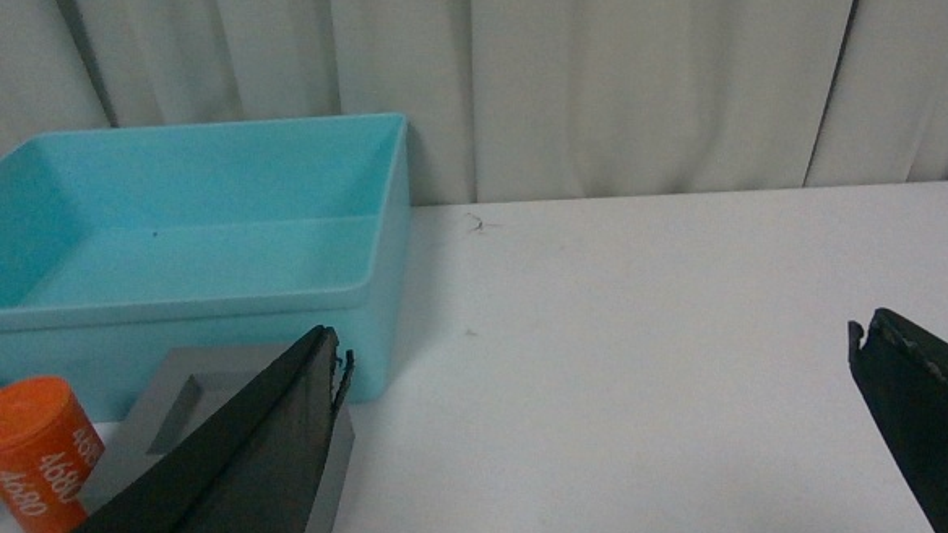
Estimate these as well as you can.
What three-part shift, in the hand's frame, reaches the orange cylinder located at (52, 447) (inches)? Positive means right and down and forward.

(-9.3, 7.7, 5.1)

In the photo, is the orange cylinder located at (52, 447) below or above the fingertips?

below

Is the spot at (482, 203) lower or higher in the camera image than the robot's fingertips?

higher

